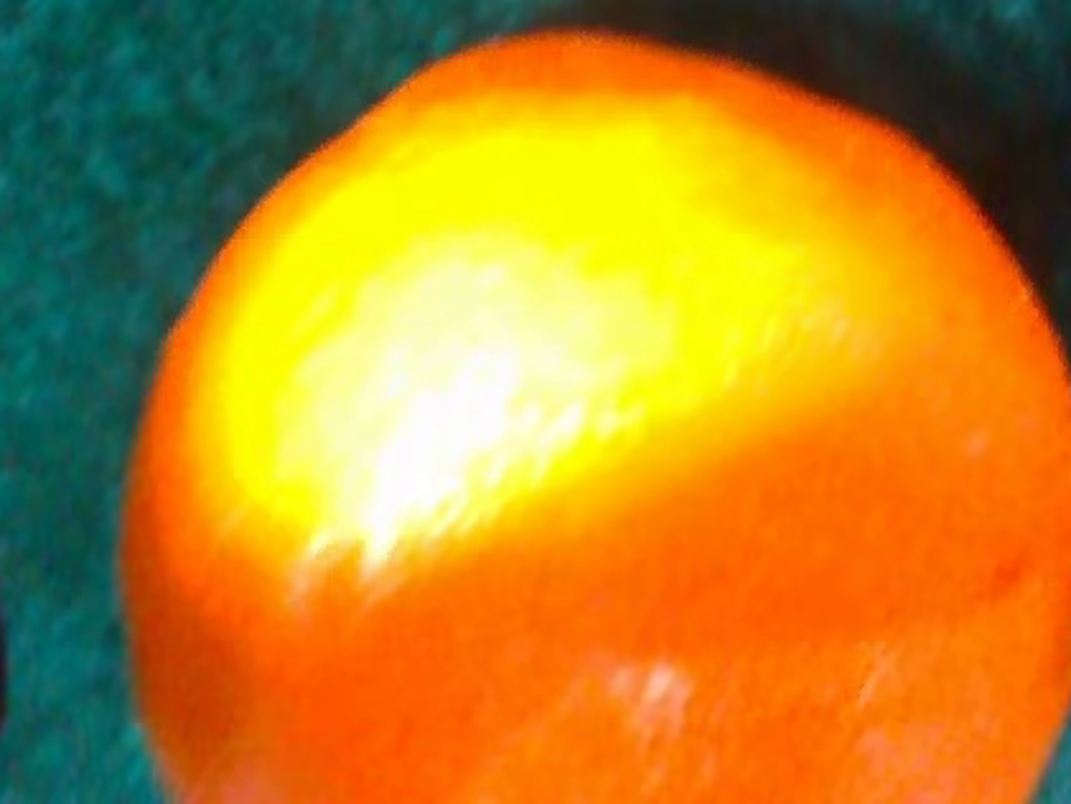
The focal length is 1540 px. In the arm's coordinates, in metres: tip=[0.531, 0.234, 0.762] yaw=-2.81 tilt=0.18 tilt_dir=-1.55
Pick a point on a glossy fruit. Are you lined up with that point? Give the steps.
Glossy fruit: at (611, 423)
Where the gripper would land: (615, 578)
Offset right in the image ≈ -0.001 m
Offset up in the image ≈ 0.021 m
Image right, in the arm's axes = (cos(yaw), sin(yaw)) = (cos(-2.81), sin(-2.81)) = (-0.946, -0.326)
Image up, in the arm's axes = (-sin(yaw), cos(yaw)) = (0.326, -0.946)
Move = offset right × image right + offset up × image up = -0.001 × (-0.946, -0.326) + 0.021 × (0.326, -0.946) = (0.008, -0.020) m
Target = tip + move = (0.531, 0.234) + (0.008, -0.020) = (0.539, 0.214) m
Length of the move = √(0.008² + (-0.020)²) = 0.022 m
Lined up (within 0.02 m)? 0.022 ≥ 0.02, so no
